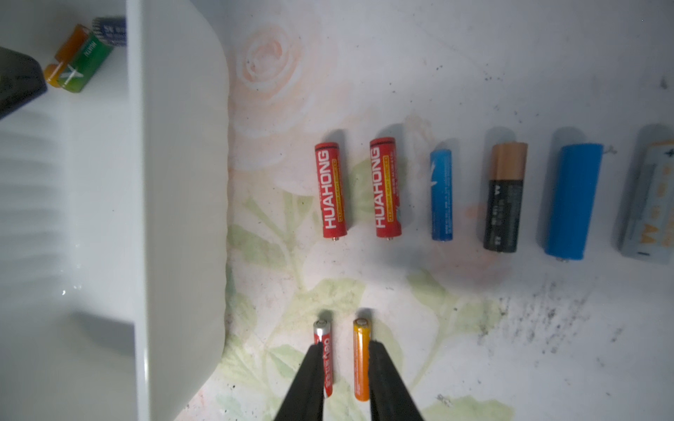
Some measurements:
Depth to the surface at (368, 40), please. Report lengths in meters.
0.126 m
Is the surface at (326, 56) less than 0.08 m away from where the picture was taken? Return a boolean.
false
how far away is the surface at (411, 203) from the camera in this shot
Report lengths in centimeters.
12.9 cm
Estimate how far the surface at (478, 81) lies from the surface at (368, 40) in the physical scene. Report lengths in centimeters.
6.0 cm
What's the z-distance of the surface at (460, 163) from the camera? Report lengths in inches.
4.8 in
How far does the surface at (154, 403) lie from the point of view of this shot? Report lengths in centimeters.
9.4 cm
